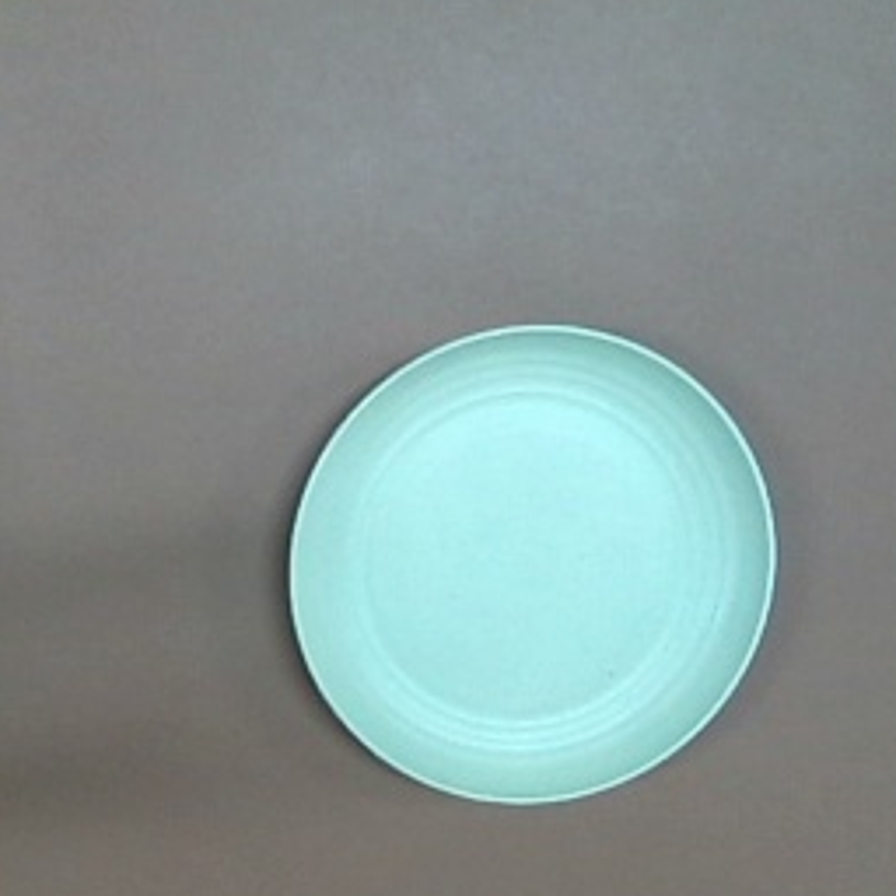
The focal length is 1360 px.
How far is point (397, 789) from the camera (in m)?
0.674
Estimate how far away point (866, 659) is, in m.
0.658
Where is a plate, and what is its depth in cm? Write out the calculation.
Pixel: (537, 512)
Edge pixels: (292, 565), (775, 565)
Apparent size = 775 − 292 = 483 px
Physical size ≈ 22.5 cm
Distance = focal length × physical size ÷ apparent size = 1360 × 22.5 ÷ 483 = 63.4 cm
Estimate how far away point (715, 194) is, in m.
0.607
